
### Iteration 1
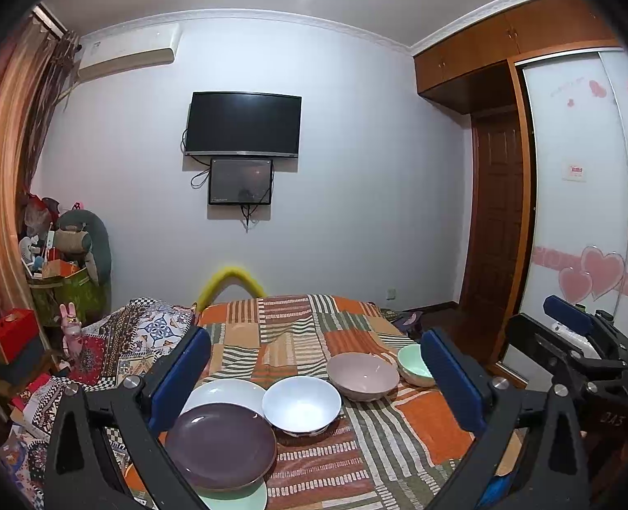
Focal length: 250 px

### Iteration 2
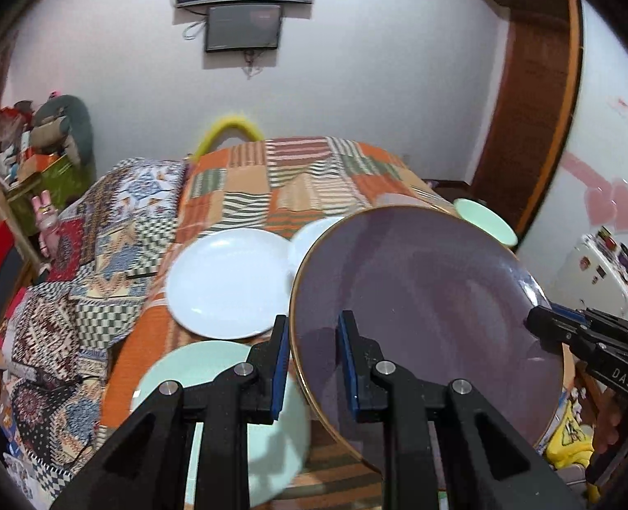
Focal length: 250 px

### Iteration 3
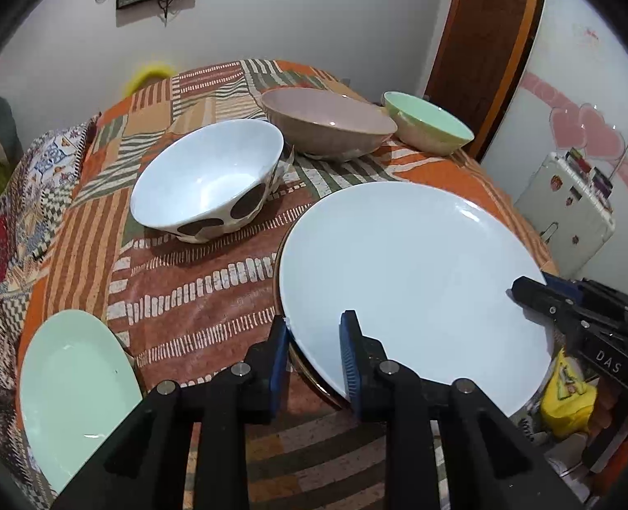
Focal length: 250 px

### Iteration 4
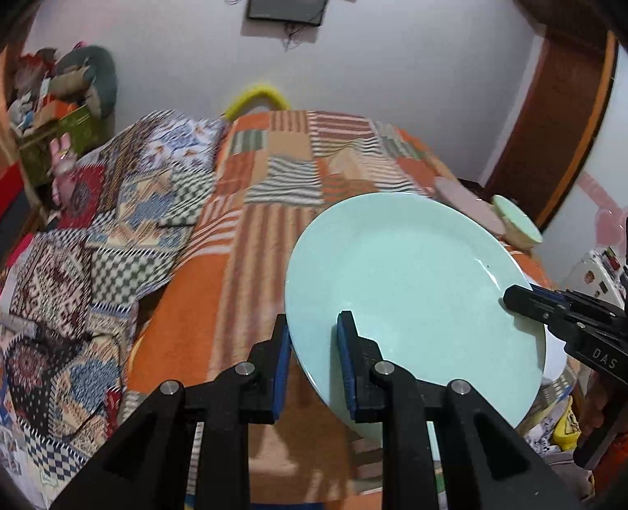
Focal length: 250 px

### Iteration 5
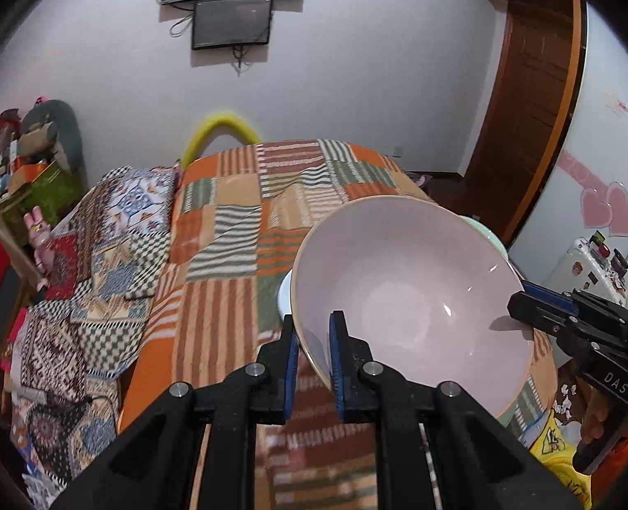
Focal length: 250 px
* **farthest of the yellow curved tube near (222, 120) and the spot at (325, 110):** The spot at (325, 110)
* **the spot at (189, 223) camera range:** 21.4 inches
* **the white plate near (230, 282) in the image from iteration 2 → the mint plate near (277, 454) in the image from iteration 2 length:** 8.9 inches
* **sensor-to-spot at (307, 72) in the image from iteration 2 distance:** 46.4 inches
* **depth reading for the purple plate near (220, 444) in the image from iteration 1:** 12.3 inches
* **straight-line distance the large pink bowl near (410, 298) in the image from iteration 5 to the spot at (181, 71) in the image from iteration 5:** 57.4 inches
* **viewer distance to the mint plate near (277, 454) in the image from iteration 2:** 6.6 inches
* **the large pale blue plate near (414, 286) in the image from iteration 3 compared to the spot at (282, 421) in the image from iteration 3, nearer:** The spot at (282, 421) in the image from iteration 3
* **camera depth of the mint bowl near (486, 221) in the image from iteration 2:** 17.1 inches
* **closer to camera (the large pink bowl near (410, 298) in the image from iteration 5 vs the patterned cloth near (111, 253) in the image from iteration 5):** The large pink bowl
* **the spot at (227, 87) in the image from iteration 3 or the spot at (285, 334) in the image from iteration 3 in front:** The spot at (285, 334) in the image from iteration 3
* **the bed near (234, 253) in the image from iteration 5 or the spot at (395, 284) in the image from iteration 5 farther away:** The bed near (234, 253) in the image from iteration 5
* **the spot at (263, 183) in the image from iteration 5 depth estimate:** 26.5 inches
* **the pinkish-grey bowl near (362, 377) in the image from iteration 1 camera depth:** 20.5 inches
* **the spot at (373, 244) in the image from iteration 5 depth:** 6.6 inches
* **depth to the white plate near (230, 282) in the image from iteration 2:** 12.9 inches
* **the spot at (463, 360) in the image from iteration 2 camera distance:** 5.1 inches
